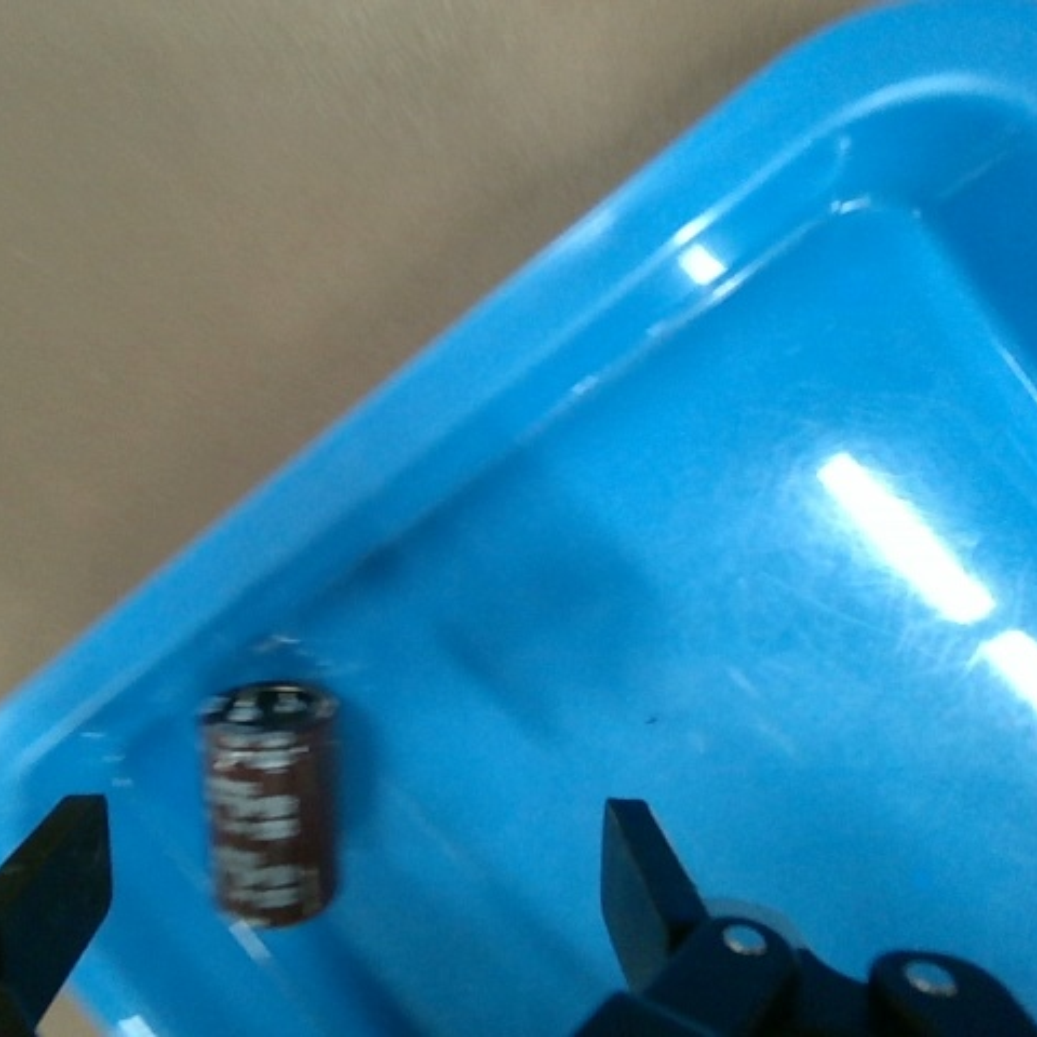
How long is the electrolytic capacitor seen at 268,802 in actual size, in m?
0.050

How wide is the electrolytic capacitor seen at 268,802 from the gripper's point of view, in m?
0.027

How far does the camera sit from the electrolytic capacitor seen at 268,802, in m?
0.169

